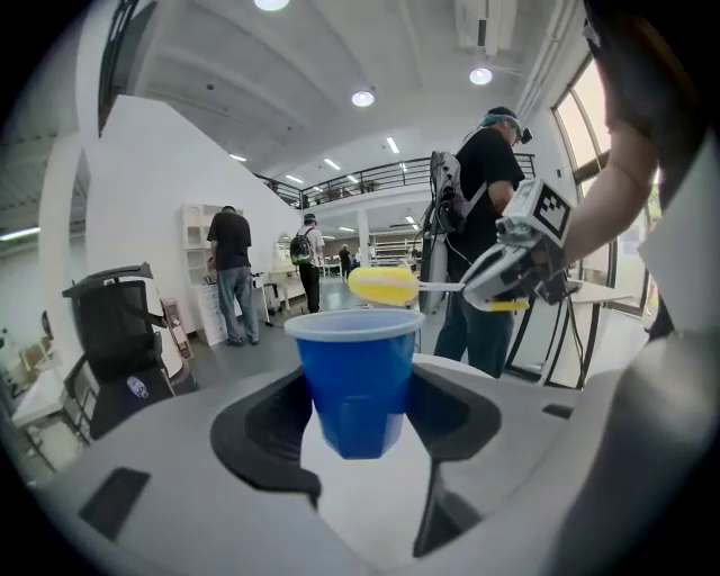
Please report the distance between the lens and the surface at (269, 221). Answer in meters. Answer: 3.052
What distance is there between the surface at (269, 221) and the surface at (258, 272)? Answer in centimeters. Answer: 108.1
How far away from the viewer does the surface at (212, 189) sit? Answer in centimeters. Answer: 190.5
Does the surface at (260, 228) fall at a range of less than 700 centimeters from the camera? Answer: Yes
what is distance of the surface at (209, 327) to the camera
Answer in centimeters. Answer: 167.5
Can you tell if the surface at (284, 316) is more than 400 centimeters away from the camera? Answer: No
